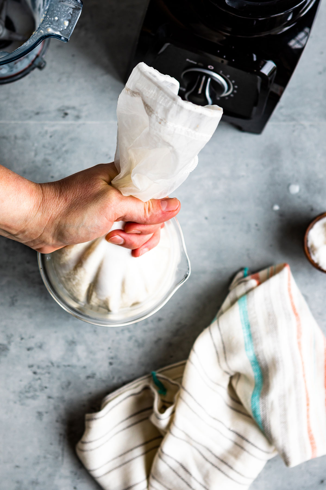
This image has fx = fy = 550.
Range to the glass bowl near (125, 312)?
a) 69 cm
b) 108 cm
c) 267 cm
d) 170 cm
a) 69 cm
